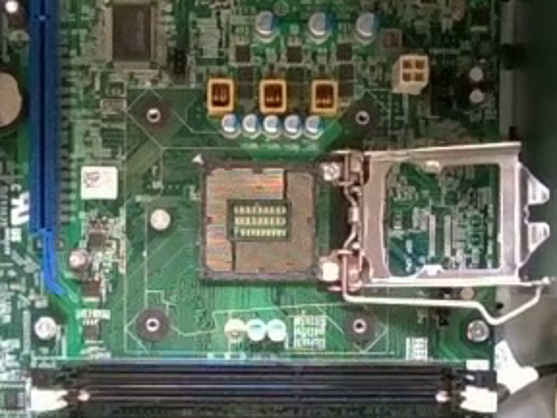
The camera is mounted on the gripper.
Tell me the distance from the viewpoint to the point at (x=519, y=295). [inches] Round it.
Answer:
Around 12 inches.
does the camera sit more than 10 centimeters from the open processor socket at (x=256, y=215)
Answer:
Yes
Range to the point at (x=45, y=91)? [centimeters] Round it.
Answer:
Maybe 27 centimeters.
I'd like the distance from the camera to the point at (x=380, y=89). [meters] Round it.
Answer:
Roughly 0.29 meters.
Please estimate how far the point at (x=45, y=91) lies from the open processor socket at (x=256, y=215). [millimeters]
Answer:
I'd say 86 millimeters.
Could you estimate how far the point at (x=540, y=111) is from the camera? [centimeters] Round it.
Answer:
It's 28 centimeters away.
